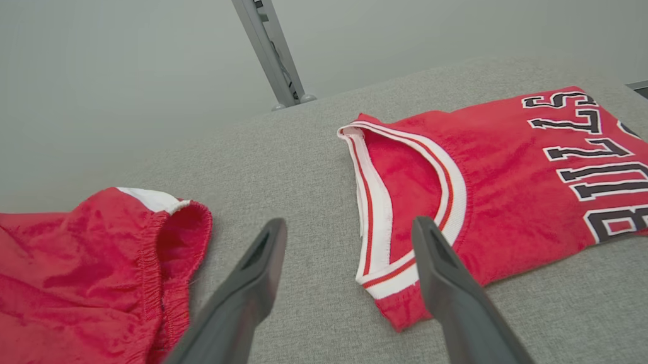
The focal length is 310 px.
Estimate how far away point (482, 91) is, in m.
0.335
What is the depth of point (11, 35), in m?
0.549
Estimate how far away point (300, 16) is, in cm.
59.1
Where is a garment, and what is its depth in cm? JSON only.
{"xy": [534, 178], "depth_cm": 19.8}
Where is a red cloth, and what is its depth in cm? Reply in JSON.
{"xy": [66, 280], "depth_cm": 22.4}
